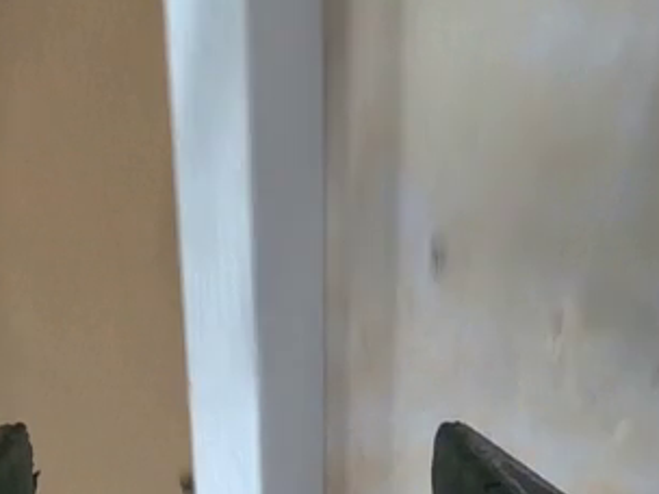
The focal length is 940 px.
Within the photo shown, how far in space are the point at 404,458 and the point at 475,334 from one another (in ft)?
0.116

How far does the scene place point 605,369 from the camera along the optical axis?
0.176 metres

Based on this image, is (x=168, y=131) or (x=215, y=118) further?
(x=168, y=131)

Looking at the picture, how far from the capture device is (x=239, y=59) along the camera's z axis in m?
0.179

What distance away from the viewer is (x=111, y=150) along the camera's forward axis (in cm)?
21.6

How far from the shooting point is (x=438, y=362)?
19.3cm

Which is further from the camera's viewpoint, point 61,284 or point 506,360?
point 61,284

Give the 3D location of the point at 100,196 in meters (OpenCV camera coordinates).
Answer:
(-0.055, -0.012, 0.222)

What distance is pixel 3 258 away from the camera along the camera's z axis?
247mm

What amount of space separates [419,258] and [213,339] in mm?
46

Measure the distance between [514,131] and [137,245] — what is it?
9.4 centimetres

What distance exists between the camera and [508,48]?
0.169m

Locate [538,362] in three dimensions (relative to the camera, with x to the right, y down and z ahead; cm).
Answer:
(4.0, 2.2, 18.2)

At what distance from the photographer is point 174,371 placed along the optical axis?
227 mm

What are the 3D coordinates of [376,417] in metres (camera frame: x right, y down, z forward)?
(0.010, 0.037, 0.204)

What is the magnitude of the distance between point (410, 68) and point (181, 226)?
56 mm

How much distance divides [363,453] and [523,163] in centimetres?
7.6

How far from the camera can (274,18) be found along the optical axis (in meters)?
0.182

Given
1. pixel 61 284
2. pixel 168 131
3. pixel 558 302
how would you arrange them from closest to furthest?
pixel 558 302
pixel 168 131
pixel 61 284

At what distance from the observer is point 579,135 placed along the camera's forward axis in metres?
0.167

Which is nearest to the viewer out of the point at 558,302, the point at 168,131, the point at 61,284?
the point at 558,302
